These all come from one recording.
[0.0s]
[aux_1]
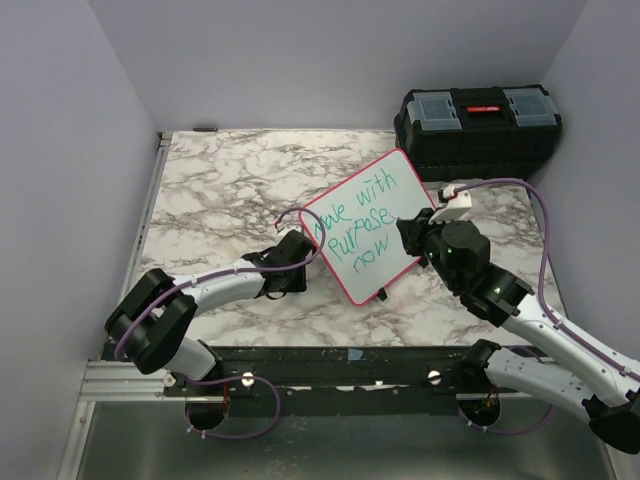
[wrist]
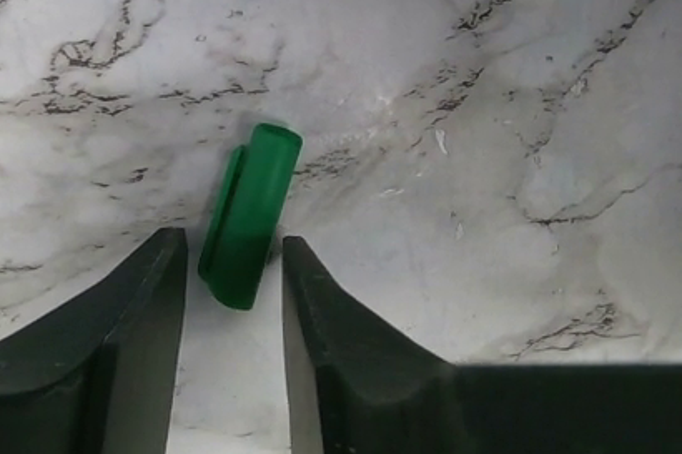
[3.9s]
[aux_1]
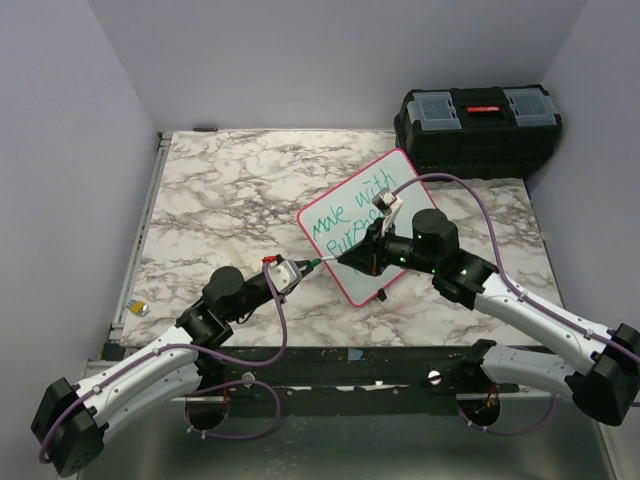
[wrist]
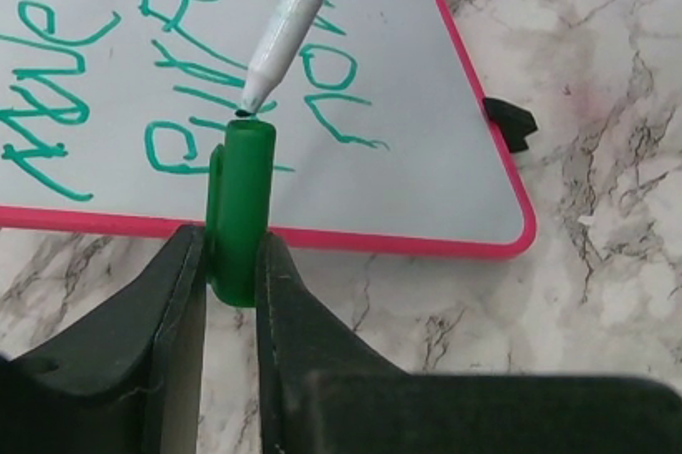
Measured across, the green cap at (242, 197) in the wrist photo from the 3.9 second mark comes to 14 mm.
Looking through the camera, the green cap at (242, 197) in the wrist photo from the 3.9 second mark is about 140 mm away.
